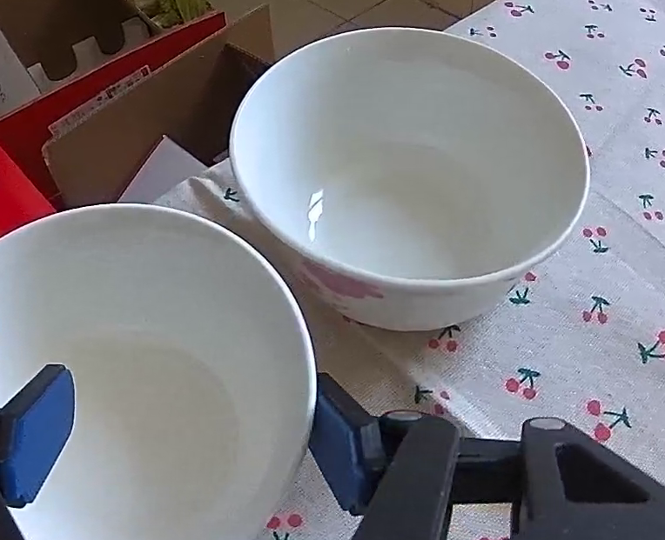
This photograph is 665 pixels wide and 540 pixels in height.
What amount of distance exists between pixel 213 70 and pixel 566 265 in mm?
526

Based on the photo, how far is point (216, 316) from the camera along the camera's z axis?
162 mm

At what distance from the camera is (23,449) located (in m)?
0.10

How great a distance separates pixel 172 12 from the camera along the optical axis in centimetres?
104.3

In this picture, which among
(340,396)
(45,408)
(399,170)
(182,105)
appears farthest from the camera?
(182,105)

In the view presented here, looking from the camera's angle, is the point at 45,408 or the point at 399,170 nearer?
the point at 45,408

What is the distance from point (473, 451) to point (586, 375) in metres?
0.12

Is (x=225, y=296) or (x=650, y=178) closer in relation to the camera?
(x=225, y=296)

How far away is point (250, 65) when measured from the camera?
670 millimetres

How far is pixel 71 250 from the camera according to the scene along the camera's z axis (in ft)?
0.53

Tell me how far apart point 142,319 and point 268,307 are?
39 millimetres

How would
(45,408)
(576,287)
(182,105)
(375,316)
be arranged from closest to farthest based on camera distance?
(45,408) → (375,316) → (576,287) → (182,105)

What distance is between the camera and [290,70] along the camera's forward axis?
8.31 inches

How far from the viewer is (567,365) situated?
207 millimetres

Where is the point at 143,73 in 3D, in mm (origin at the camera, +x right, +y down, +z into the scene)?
(-200, -213, 656)

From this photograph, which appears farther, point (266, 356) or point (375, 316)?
point (375, 316)

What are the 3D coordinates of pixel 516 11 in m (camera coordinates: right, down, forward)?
(0.103, -0.133, 0.317)

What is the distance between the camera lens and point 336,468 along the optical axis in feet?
0.38

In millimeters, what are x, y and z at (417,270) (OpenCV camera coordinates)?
(30, 0, 228)

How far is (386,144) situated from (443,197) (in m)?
0.03

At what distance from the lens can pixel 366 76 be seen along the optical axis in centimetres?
22.5

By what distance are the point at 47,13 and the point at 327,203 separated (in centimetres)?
79.3

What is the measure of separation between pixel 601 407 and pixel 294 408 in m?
0.12
